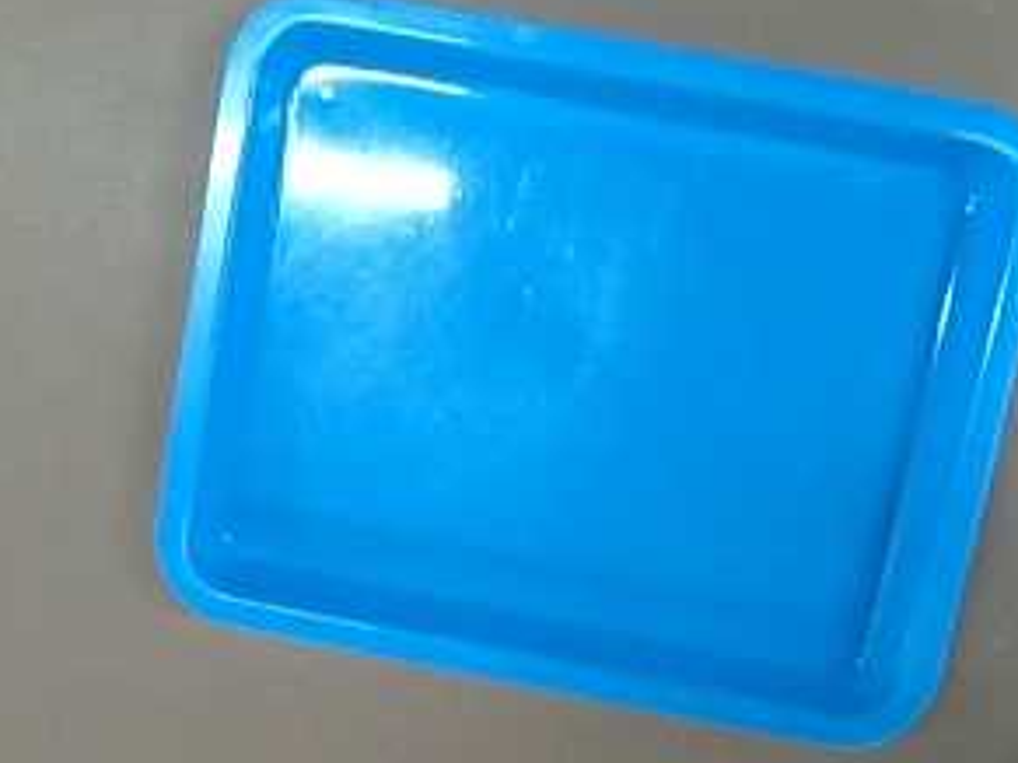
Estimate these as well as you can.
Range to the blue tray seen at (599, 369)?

57.7 cm

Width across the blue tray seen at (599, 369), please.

33.0 cm

